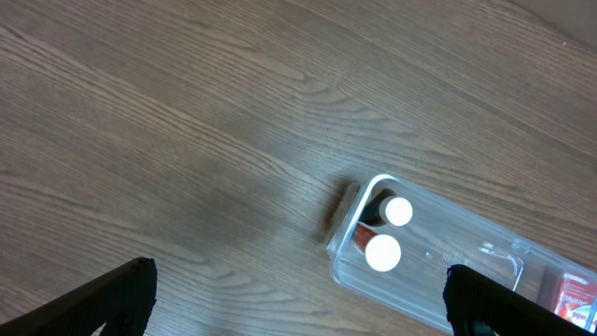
The white cap seen at (x=382, y=248) sits 28.4 centimetres from the camera.
The white cap seen at (x=382, y=248) is approximately 3.4 centimetres in width.
